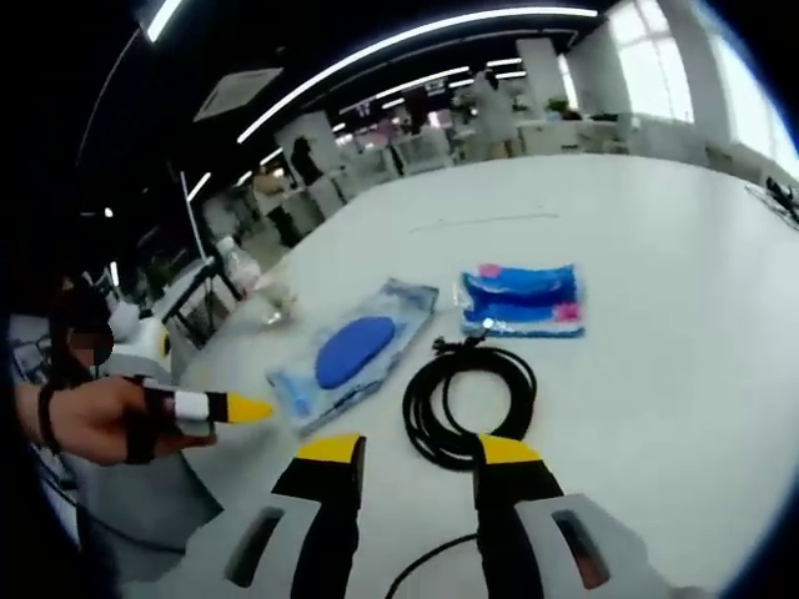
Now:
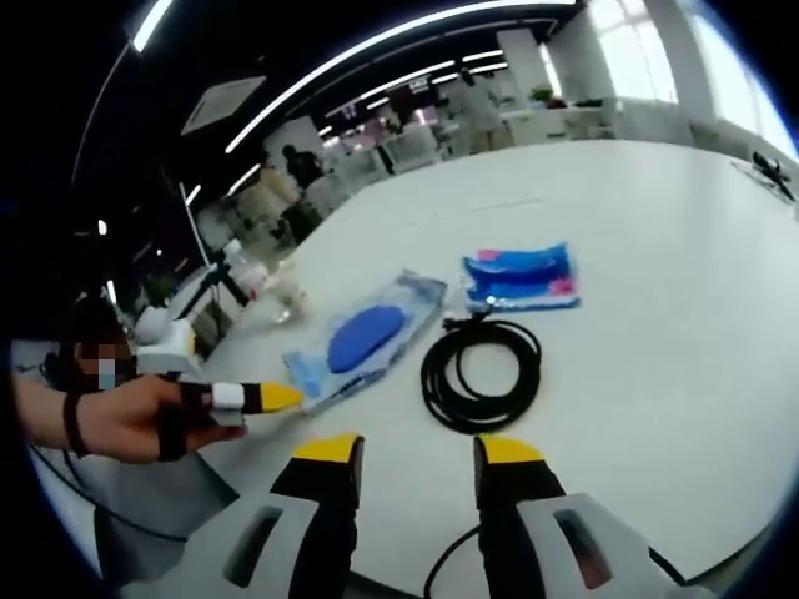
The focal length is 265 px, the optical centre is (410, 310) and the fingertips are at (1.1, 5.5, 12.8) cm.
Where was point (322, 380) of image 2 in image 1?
[311, 395]
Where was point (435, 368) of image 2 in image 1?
[420, 395]
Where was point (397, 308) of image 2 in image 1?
[388, 319]
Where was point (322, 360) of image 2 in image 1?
[308, 374]
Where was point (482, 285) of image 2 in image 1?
[480, 305]
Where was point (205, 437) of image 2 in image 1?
[174, 443]
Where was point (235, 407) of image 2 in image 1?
[198, 418]
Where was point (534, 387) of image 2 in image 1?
[527, 422]
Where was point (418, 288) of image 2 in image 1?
[410, 296]
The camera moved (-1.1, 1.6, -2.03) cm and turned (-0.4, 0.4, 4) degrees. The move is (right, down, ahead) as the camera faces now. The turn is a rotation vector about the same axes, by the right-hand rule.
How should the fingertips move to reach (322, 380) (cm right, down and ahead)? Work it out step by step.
Match in image 1: (311, 395)
Lens distortion: too large to triangulate
Estimated depth ≈ 28.6 cm
Right of the camera ≈ -10.1 cm
Down from the camera ≈ 8.0 cm
Offset = (right, down, depth) - fingertips = (-10.1, 8.0, 28.6) - (1.1, 5.5, 12.8) = (-11.2, 2.5, 15.8) cm
Between the fingers? no
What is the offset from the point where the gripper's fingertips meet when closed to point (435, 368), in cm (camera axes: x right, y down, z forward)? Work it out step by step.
Match in image 1: (420, 395)
Lens distortion: small
Corrected for the turn = (420, 395) rotated by (0.4, -0.4, -4) degrees = (424, 392)
Disparity in y = 392 - 368 = 24 px
Pixels from centre = 392 - 310 = 82 px
Depth = (focal length * move down - pixels from centre * move ahead) / disparity = (265 * 1.6 - 82 * (-2.03)) / 24 = (424 - (-166.46)) / 24 = 590.46 / 24 = 24.6 cm
Right of the camera = (x - centre x) * depth / focal length = (435 - 410) * 24.6 / 265 = 2.3 cm
Down from the camera = (y - centre y) * depth / focal length = (368 - 310) * 24.6 / 265 = 5.4 cm
Offset = (right, down, depth) - fingertips = (2.3, 5.4, 24.6) - (1.1, 5.5, 12.8) = (1.2, -0.1, 11.8) cm
Between the fingers? no
